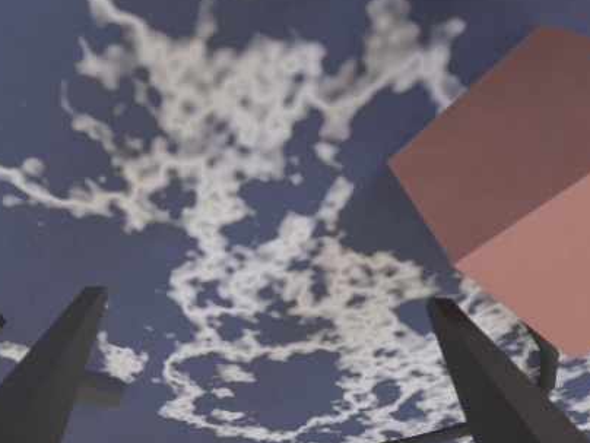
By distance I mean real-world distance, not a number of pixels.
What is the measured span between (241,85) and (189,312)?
0.361ft

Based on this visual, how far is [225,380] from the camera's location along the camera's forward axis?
0.214 meters

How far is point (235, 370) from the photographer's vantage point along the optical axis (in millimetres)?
209

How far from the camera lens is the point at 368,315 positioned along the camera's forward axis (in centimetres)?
19.1

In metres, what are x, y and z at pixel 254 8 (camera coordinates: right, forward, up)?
(-0.012, 0.112, 0.062)

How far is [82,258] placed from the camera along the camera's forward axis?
157 mm

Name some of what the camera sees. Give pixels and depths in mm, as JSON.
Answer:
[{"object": "block", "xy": [571, 186], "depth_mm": 89}, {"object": "plug", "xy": [100, 389], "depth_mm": 195}]

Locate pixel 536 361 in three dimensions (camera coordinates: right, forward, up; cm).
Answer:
(12.2, 22.0, -7.3)

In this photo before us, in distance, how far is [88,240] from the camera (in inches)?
5.97

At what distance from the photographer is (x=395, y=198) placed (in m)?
0.154

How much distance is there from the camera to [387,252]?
0.555 ft

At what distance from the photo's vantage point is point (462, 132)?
0.405 ft

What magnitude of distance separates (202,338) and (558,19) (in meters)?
0.183
